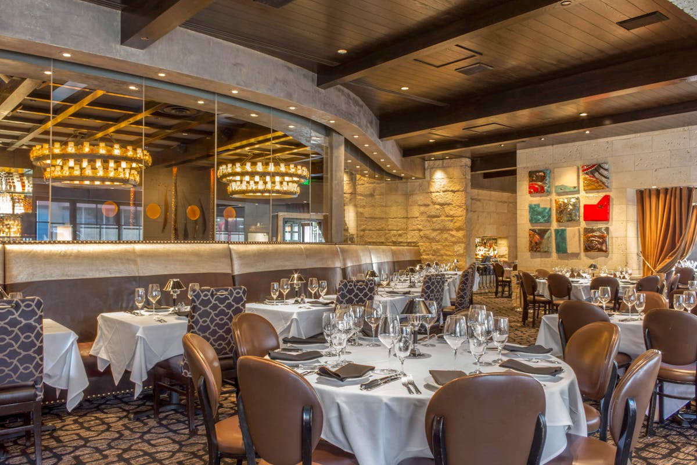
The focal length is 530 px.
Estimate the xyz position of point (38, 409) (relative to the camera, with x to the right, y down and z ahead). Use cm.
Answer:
(-187, 107, 322)

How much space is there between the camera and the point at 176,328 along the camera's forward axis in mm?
4227

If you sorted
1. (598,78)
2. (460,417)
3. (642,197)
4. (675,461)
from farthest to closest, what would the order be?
(642,197) → (598,78) → (675,461) → (460,417)

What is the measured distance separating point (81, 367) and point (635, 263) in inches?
396

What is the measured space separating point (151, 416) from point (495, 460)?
11.0ft

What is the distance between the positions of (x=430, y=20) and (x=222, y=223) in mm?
3760

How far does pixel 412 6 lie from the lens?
5328 mm

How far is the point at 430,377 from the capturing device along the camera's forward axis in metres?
2.27

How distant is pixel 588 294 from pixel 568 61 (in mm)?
3588

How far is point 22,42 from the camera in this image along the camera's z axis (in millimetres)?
5000

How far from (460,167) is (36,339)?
38.2 feet

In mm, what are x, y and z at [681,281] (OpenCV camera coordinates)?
(5711, 843, 9172)

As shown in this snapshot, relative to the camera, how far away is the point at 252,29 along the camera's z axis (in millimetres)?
6035

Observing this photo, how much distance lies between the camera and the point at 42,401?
4270mm

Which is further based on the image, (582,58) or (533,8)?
(582,58)

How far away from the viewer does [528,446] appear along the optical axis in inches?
69.2

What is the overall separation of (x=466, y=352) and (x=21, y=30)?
4.87m

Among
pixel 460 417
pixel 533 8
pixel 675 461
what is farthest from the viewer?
pixel 533 8

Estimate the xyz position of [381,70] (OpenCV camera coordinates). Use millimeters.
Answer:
(454, -2199, 7258)

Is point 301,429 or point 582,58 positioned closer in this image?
point 301,429

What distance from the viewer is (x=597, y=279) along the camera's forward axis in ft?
24.5

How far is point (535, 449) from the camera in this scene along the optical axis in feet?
5.76

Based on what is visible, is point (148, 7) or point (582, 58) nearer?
point (148, 7)
